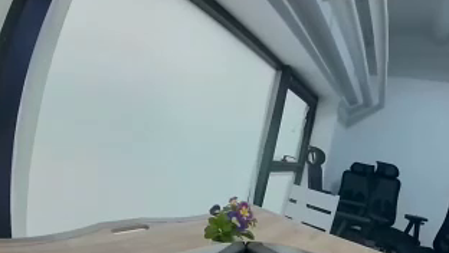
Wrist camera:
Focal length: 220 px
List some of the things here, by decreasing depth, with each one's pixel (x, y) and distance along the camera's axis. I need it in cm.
1. black office chair: [387, 237]; 179.4 cm
2. black office chair: [350, 220]; 136.5 cm
3. purple flower plant: [230, 222]; 51.4 cm

